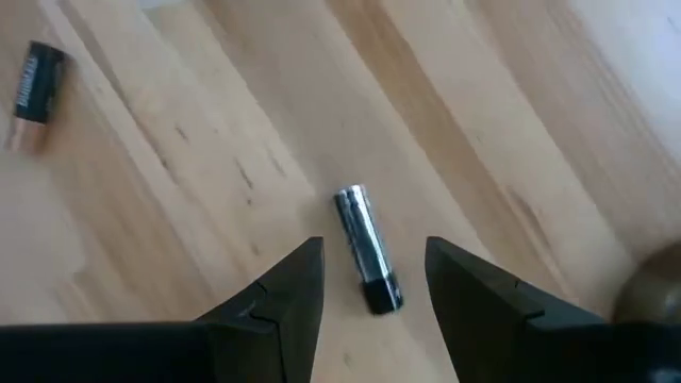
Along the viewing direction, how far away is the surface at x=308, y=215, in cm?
The surface at x=308, y=215 sits about 13.5 cm away.
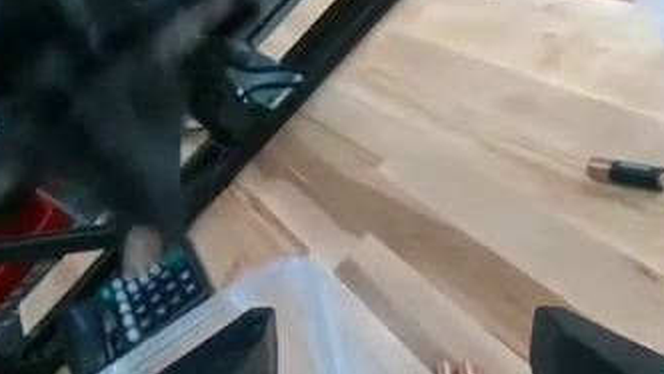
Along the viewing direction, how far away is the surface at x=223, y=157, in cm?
The surface at x=223, y=157 sits about 69.4 cm away.
